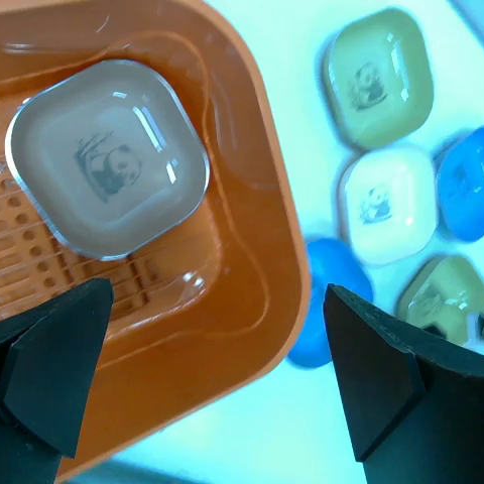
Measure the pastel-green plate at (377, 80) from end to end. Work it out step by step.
Physical size ≈ 14.9 cm
Edge pixels: (358, 20), (400, 138)
Size in the image = sqrt((400 - 358)^2 + (138 - 20)^2) = 125 px
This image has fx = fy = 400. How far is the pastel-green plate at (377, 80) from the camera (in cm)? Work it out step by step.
Depth = focal length * physical size / size in the image = 400 * 14.9 / 125 = 47.7 cm
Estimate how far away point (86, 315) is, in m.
0.126
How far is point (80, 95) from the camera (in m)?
0.309
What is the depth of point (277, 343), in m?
0.303
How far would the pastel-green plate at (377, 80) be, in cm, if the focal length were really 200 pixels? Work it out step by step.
Depth = focal length * physical size / size in the image = 200 * 14.9 / 125 = 23.8 cm
